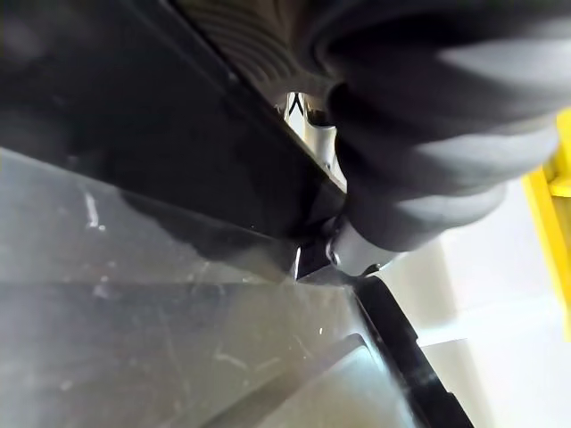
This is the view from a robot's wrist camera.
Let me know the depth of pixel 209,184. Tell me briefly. Close to 3.8 inches.
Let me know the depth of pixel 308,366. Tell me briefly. Close to 4.4 inches.
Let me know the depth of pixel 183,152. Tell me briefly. Close to 3.3 inches.
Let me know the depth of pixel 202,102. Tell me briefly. Close to 3.0 inches.
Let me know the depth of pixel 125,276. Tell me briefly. Close to 2.7 inches.
